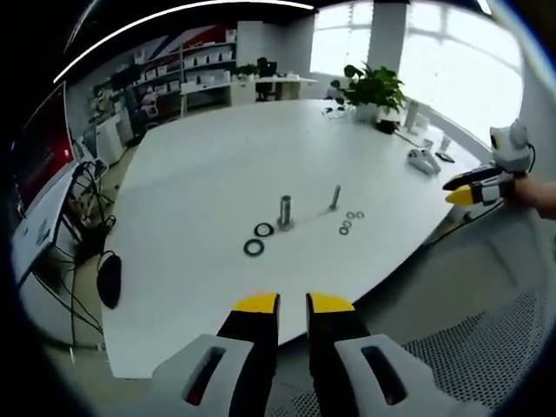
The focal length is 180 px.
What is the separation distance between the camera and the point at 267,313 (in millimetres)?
78

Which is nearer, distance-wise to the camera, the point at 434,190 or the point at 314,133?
the point at 434,190

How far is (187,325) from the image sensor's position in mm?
205

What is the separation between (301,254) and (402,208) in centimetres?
29.1

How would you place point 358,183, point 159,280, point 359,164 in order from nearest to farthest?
point 159,280
point 358,183
point 359,164

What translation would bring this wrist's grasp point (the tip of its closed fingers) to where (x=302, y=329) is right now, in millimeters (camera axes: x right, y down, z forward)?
(21, 114, 95)

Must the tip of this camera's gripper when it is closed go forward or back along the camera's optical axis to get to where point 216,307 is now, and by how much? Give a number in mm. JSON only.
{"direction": "forward", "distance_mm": 109}

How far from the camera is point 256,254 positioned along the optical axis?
0.303 m

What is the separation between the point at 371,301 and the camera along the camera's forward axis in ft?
0.815

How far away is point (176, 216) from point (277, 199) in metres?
0.231

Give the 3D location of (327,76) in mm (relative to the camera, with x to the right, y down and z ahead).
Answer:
(831, -2920, 3102)

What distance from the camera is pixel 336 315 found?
0.258ft

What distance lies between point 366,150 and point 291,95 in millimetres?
3319

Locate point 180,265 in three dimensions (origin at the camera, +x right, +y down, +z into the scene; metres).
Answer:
(-0.192, 0.094, 0.274)

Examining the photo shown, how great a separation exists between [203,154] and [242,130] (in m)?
0.222

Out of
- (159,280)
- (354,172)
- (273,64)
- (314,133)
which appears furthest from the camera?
(273,64)

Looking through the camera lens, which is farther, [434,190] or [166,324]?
[434,190]

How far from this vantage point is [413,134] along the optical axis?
2.968ft

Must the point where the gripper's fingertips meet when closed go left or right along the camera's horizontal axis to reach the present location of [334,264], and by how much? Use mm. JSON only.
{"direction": "right", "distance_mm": 80}

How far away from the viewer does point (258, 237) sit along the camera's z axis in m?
0.328

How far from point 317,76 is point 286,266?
440.5 cm

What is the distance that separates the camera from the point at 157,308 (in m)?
0.211

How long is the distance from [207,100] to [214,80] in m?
1.323

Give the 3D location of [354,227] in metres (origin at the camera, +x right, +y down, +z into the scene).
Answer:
(0.132, 0.030, 0.354)

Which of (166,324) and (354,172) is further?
(354,172)

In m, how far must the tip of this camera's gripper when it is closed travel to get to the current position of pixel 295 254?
0.184

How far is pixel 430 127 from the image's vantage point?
4.188 feet
